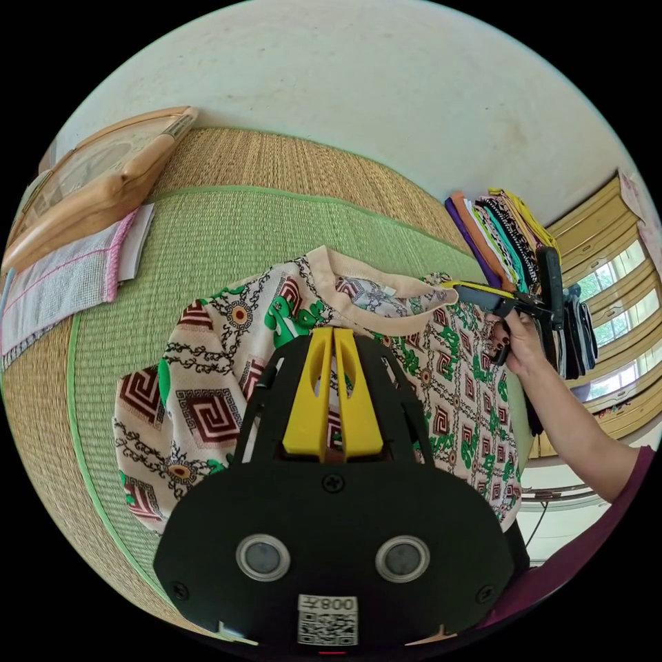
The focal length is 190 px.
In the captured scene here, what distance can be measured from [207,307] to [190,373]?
0.072 meters

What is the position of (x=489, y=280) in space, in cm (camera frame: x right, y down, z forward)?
(68.6, -24.9, 66.8)

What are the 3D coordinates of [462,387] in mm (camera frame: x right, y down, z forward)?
(271, 105, 349)

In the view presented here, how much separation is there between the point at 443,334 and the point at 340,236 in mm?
281

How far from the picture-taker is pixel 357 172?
0.454m

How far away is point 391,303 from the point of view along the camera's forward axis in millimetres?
302

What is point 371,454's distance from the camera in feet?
0.202

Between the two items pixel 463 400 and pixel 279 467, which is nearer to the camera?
pixel 279 467

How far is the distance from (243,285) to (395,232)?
1.239ft

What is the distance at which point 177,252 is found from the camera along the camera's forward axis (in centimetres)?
19.0

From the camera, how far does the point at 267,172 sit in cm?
30.0

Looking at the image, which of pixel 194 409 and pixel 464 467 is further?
pixel 464 467

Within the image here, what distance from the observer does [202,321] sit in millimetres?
171

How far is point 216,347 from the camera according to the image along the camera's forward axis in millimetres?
173

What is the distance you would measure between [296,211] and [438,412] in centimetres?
43.0

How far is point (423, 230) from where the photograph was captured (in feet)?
1.635

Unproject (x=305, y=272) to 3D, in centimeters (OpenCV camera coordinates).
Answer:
(-3.7, -8.6, 24.9)

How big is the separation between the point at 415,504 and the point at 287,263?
0.853 feet

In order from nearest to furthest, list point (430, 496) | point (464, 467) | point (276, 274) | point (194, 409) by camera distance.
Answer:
point (430, 496) < point (194, 409) < point (276, 274) < point (464, 467)

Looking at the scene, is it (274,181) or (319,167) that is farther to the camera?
(319,167)

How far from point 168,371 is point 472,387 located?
1.724 feet

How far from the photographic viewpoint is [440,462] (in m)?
0.266

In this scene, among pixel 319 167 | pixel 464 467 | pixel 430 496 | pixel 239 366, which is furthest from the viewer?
pixel 319 167
